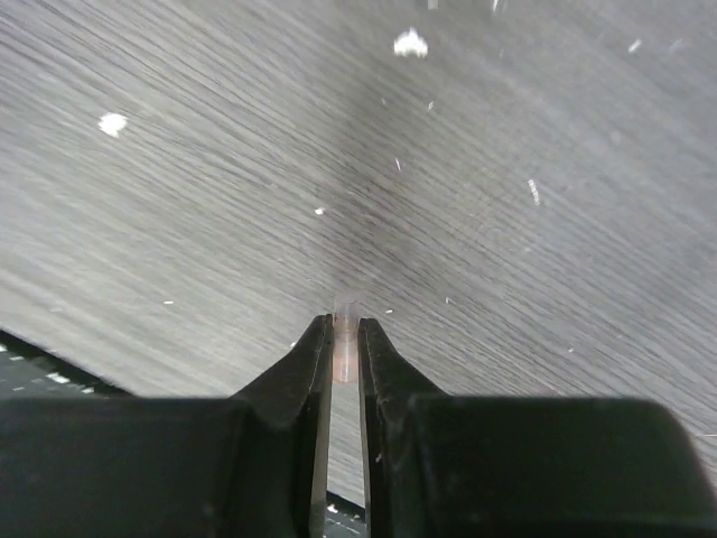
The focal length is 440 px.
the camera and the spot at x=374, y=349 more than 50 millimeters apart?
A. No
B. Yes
B. Yes
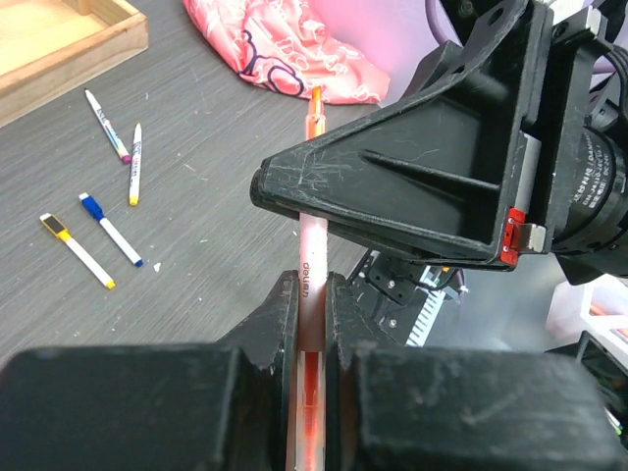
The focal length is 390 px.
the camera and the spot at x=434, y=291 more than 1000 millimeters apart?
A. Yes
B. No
B. No
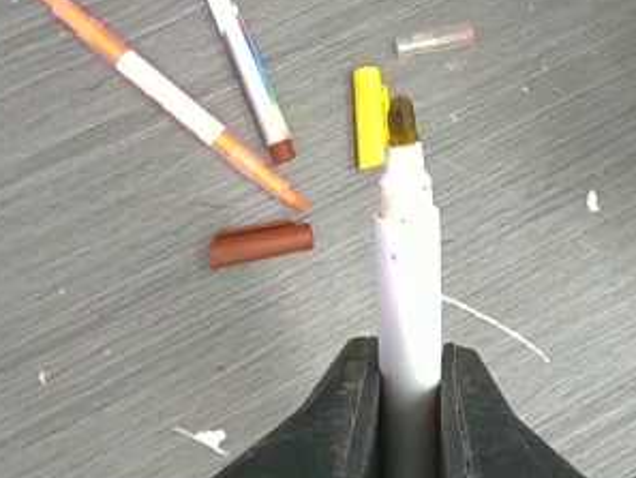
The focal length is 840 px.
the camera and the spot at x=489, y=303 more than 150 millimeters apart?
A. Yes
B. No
A. Yes
